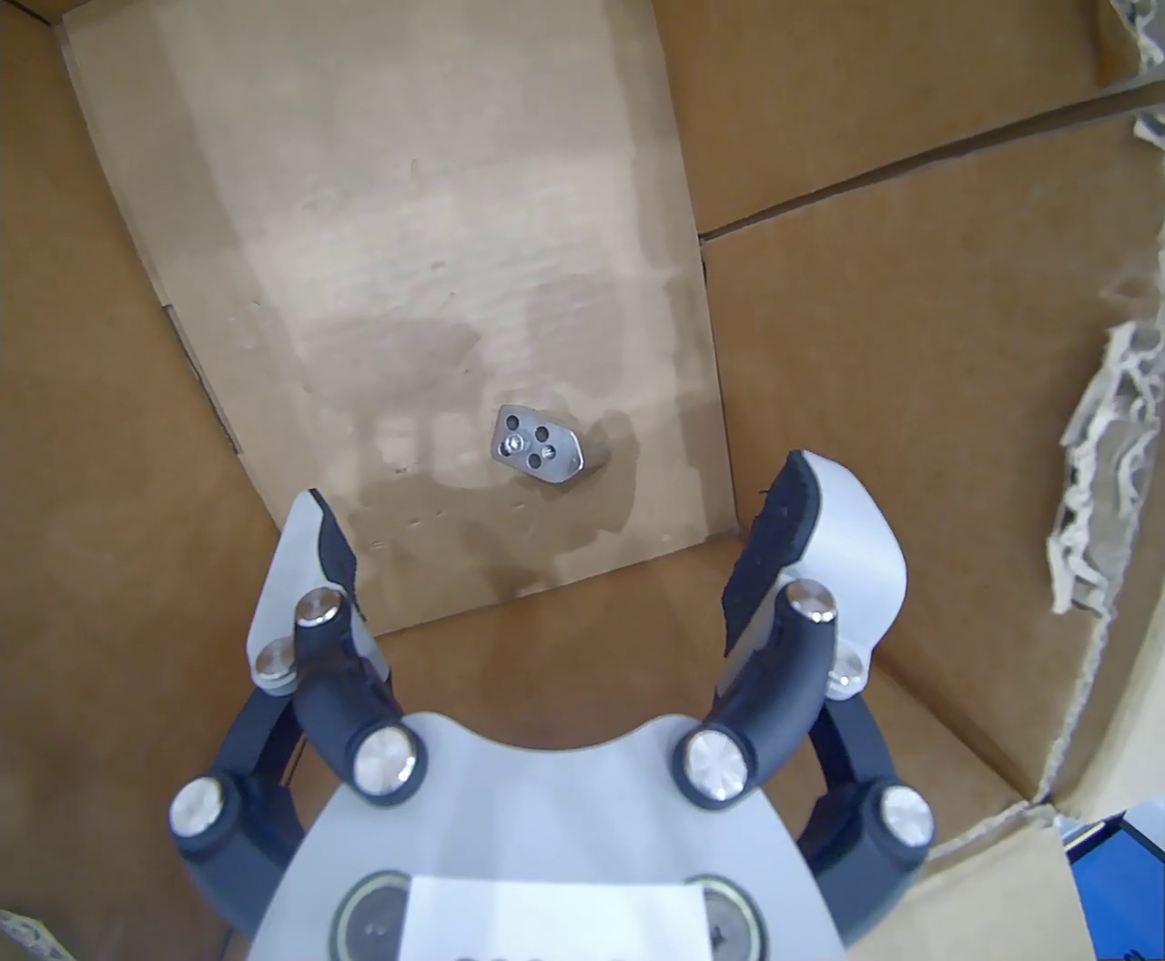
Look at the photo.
### To pick up the small grey metal plate, how wide is it across (cm)?
roughly 2.7cm

### distance camera the small grey metal plate
Give it in cm.
roughly 18.3cm

### Compute the real length of the small grey metal plate. Give it in cm.
roughly 4.4cm

